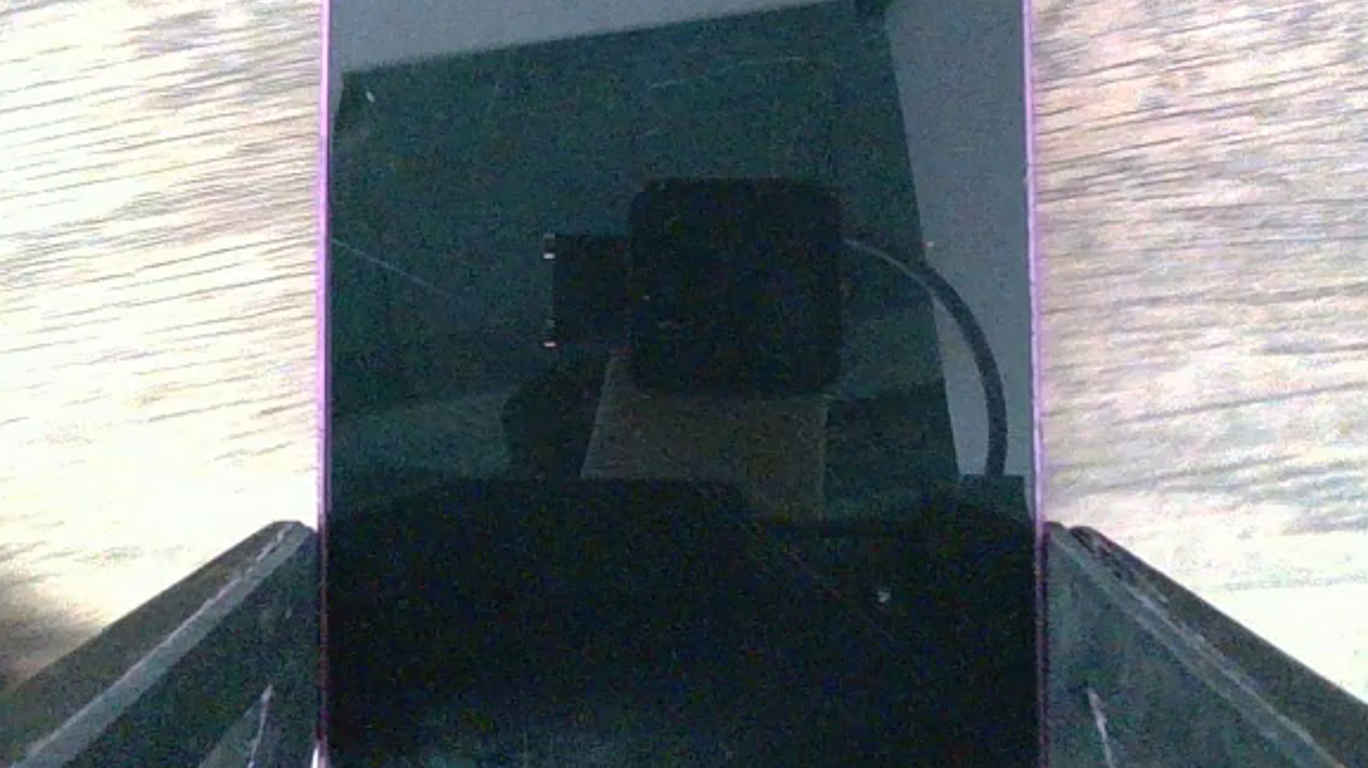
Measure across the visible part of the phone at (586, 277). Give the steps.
Real span: about 6.8 cm
Opposite edges: (325, 279), (1027, 275)
Apparent span = sqrt((1027 - 325)^2 + (279 - 275)^2) = 702 px
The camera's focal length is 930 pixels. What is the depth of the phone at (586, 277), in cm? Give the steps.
Depth = focal length * real span / apparent span = 930 * 6.8 / 702 = 9.0 cm
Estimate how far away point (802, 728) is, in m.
0.087
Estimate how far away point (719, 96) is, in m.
0.090
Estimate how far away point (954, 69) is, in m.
0.090
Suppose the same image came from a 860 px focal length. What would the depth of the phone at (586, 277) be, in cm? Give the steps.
Depth = focal length * real span / apparent span = 860 * 6.8 / 702 = 8.3 cm
